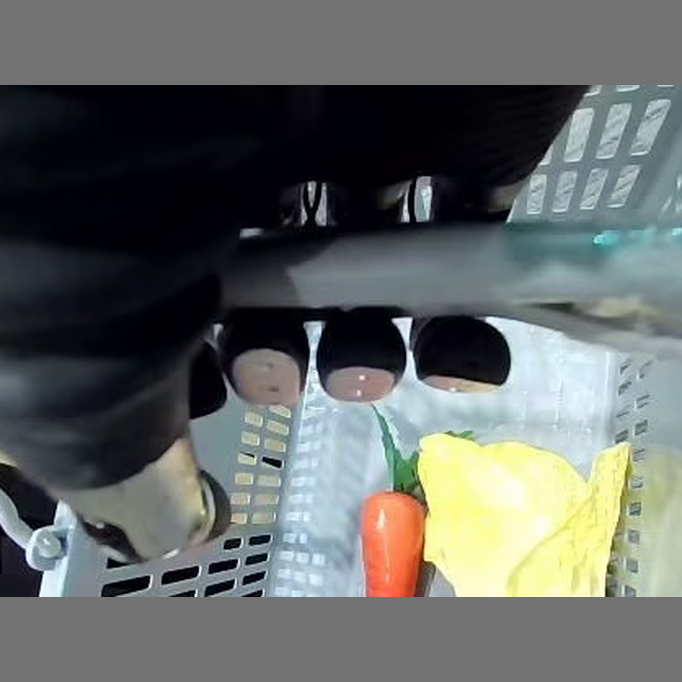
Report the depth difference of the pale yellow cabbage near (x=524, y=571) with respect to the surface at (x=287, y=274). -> 7 inches.
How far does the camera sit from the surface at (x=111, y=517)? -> 3 inches.
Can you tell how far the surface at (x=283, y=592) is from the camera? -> 13 inches.
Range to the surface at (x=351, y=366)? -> 4 inches.
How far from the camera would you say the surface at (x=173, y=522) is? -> 3 inches.
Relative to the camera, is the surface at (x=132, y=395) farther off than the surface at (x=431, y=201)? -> No.
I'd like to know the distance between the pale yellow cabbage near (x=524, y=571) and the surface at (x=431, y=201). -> 9 inches.
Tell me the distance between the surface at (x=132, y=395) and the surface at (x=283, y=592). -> 12 inches.
